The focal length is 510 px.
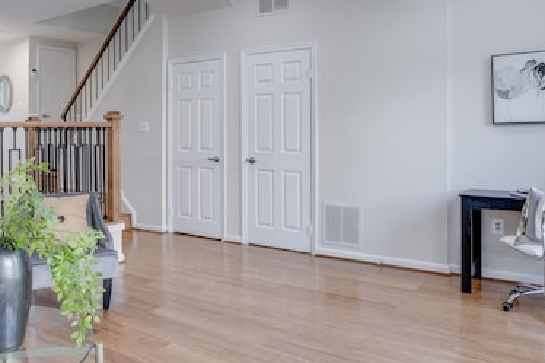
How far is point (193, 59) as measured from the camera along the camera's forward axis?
577 centimetres

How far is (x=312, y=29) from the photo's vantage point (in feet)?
16.3

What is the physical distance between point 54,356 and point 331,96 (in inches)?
145

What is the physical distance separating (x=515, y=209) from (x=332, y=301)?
1460mm

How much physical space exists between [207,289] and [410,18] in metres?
2.88

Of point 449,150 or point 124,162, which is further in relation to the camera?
point 124,162

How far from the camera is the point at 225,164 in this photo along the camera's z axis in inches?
222

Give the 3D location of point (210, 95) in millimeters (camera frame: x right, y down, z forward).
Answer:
(-707, -976, 5684)

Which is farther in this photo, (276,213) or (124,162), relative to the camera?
(124,162)

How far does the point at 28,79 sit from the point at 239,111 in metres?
4.62

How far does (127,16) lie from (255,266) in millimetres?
3930

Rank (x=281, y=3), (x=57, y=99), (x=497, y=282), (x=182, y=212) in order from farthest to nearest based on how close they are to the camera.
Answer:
(x=57, y=99), (x=182, y=212), (x=281, y=3), (x=497, y=282)

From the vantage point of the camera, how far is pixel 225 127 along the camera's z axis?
5594 mm

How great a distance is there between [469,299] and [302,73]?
2.52 m

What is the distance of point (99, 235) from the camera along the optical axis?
1976 millimetres

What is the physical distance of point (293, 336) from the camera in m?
3.16

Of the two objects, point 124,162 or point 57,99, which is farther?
point 57,99

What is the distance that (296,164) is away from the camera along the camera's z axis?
5.19 m

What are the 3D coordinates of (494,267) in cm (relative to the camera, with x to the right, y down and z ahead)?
(179, 68, 437)

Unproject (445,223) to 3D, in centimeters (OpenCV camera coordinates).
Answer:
(145, 35, 450)

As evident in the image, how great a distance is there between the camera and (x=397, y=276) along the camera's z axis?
4.47m

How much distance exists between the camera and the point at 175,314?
11.3 feet

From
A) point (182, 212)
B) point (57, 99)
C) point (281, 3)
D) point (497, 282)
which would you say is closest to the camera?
point (497, 282)
